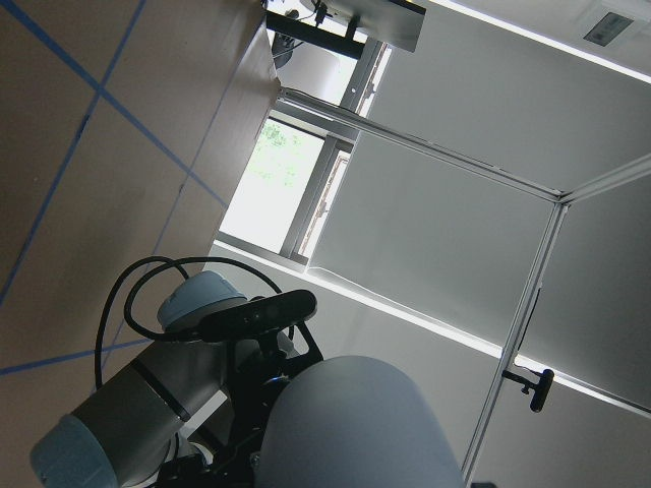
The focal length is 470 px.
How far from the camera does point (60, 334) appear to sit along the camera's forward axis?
759 millimetres

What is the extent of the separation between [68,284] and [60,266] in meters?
0.05

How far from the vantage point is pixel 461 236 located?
222.7 centimetres

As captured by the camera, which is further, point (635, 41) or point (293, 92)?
point (635, 41)

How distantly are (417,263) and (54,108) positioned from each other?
185.8 centimetres

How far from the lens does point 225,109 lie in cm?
106.9

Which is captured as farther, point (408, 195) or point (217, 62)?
point (408, 195)

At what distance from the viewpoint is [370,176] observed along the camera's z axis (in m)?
2.26

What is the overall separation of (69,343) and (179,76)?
0.49 meters

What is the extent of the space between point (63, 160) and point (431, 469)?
574 millimetres

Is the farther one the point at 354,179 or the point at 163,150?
the point at 354,179

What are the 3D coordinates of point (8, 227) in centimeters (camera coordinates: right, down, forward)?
(-37.0, -2.2, 55.0)

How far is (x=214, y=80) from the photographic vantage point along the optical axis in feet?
3.11

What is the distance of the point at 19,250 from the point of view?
0.58 meters

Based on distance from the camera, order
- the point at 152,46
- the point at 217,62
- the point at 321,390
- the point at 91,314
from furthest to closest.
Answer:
the point at 217,62 > the point at 91,314 > the point at 152,46 > the point at 321,390

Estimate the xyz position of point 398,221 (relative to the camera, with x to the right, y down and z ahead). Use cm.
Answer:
(34.6, -11.8, 224.3)

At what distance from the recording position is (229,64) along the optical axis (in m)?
0.99

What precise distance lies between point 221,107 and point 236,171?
30.8cm

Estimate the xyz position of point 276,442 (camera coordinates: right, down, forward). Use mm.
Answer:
(-27, 109, 261)

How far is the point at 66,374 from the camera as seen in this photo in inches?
32.62

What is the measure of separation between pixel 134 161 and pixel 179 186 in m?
0.21

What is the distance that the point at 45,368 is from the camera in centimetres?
75.0

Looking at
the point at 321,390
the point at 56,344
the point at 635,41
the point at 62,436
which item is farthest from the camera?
the point at 635,41
